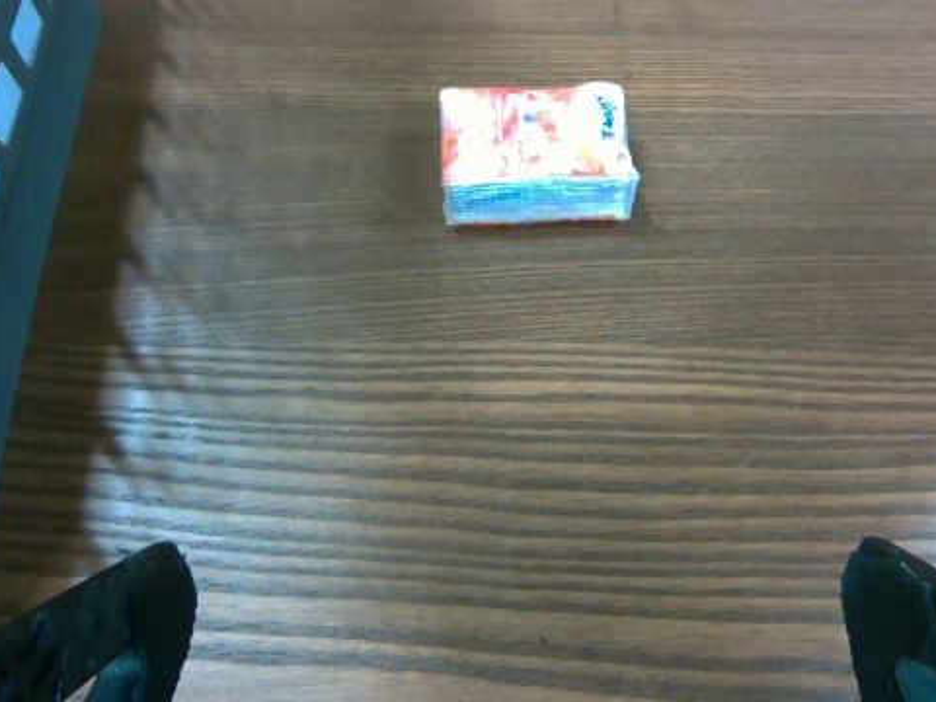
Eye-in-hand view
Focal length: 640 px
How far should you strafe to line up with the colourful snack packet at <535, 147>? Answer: 0.004m right
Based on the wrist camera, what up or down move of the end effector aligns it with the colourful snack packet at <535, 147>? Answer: 0.037m up
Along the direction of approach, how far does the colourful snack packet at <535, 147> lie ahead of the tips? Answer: 0.176m
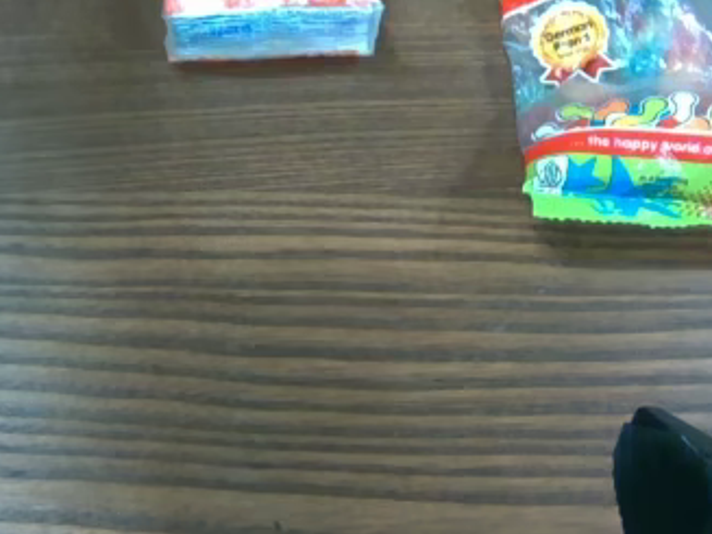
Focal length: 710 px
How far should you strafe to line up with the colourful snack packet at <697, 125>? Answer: 0.134m right
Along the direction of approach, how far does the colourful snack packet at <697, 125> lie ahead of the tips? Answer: 0.131m
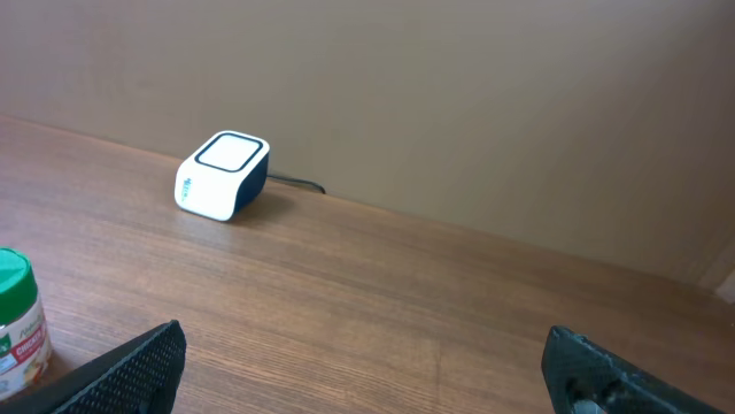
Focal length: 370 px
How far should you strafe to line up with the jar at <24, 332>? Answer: 0.222m left
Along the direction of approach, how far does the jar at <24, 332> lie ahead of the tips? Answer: 0.111m
